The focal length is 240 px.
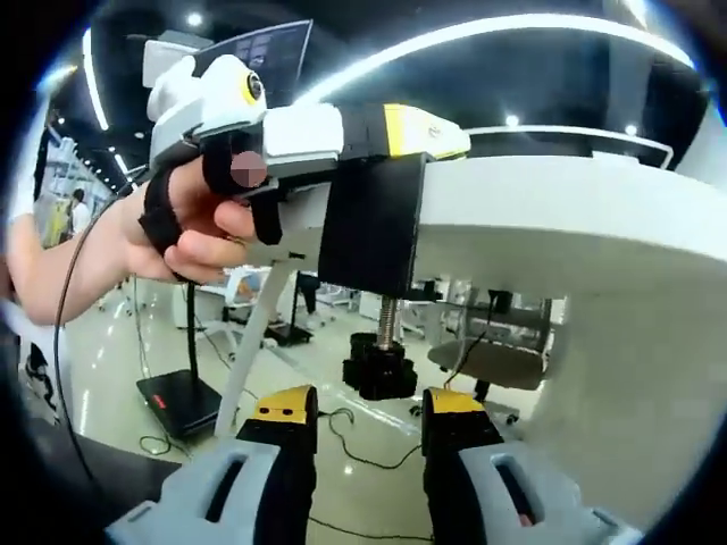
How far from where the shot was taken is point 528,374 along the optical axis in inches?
29.01

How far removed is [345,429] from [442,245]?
1080 millimetres

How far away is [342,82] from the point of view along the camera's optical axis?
6.370 ft

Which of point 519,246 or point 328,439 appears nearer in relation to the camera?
point 519,246

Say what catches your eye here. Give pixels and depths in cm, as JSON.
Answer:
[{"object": "black clamp fixture", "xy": [369, 223], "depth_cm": 9.0}, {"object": "black retaining knob", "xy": [379, 372], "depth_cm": 10.4}]

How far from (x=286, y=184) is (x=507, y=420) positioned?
1.438m

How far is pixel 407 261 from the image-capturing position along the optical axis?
7.9 cm

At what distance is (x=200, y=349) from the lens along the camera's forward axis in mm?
1262

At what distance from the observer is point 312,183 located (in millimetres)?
125

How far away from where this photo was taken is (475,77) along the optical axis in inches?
73.58

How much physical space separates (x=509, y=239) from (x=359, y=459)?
976 millimetres

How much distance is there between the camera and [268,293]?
2.166 feet

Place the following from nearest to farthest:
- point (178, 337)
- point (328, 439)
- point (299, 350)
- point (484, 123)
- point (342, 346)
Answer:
1. point (328, 439)
2. point (178, 337)
3. point (299, 350)
4. point (342, 346)
5. point (484, 123)

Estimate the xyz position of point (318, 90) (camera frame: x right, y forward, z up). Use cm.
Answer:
(-63.7, 209.2, 208.0)

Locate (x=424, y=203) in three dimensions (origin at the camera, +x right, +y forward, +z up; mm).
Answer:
(17, 79, 24)

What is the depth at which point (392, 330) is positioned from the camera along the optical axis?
11.4cm

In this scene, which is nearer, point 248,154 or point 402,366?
point 248,154
